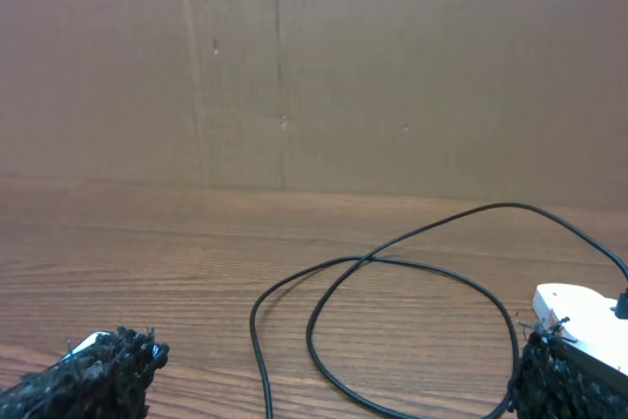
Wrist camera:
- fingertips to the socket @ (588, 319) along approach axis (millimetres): 157
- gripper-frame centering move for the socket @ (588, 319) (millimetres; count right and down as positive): [+189, +125]
